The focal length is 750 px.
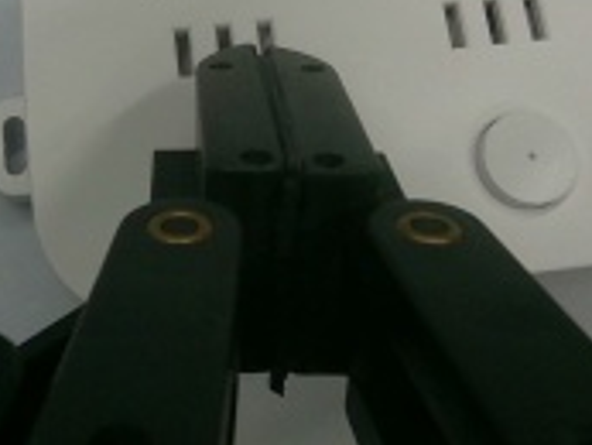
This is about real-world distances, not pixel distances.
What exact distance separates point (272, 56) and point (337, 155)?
0.030m

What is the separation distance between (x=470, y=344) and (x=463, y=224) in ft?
0.061

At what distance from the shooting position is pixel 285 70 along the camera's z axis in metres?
0.096

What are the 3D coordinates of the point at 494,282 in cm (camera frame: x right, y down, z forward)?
(1.8, 0.5, 7.2)

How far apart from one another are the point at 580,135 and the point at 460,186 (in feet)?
0.067

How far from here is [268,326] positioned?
0.280ft

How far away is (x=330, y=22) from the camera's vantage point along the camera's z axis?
11.5cm

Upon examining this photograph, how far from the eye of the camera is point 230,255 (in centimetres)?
7.1

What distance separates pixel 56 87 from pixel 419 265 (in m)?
0.064

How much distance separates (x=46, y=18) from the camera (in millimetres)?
109

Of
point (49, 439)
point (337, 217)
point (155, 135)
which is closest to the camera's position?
point (49, 439)

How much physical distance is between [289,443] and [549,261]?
0.177 ft

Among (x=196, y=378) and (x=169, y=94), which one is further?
(x=169, y=94)

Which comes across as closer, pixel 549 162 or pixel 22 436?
pixel 22 436

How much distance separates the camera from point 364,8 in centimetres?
11.6

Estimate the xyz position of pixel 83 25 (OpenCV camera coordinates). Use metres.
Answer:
(-0.033, -0.030, 0.110)

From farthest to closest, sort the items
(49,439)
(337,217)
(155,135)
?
(155,135) → (337,217) → (49,439)

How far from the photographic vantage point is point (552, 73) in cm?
11.8

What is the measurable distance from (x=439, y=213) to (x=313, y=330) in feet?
0.063

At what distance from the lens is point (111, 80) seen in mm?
109

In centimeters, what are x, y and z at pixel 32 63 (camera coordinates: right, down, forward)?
(-4.0, -2.4, 10.8)

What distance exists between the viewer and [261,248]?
0.083 m

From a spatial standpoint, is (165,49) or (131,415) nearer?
(131,415)
